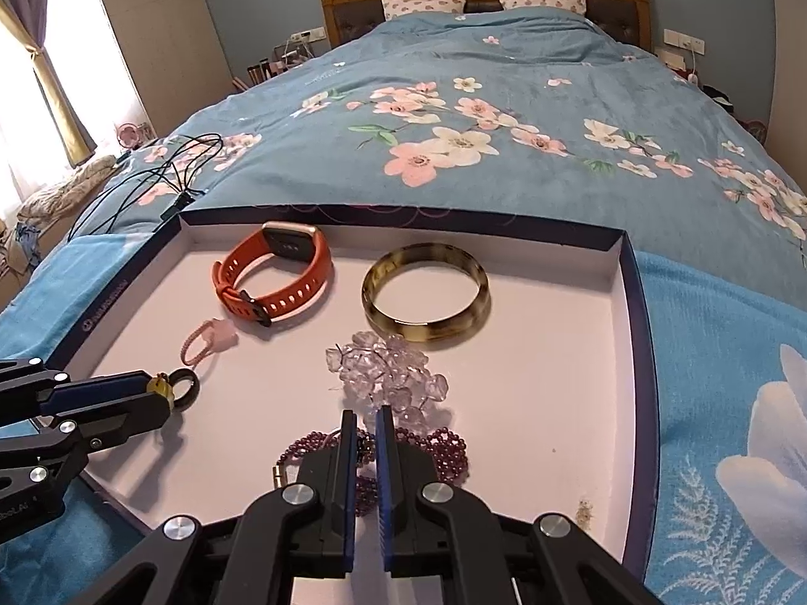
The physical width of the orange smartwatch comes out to 6.5 cm.
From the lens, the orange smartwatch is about 21.5 cm away.
